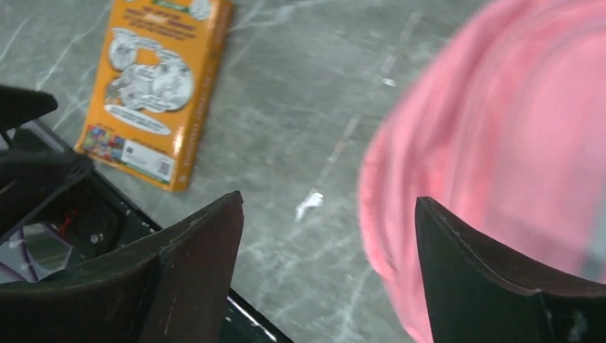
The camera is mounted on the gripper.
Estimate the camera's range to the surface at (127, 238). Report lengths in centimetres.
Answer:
47.7
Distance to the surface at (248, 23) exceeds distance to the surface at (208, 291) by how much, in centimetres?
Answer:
27.3
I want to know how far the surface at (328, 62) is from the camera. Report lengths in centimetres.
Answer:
35.7
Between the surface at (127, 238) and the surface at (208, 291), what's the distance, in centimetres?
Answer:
40.0
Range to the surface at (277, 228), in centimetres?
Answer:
39.3
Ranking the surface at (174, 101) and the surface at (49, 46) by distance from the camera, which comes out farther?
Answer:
surface at (49, 46)
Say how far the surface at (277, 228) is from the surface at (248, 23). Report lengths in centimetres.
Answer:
20.0
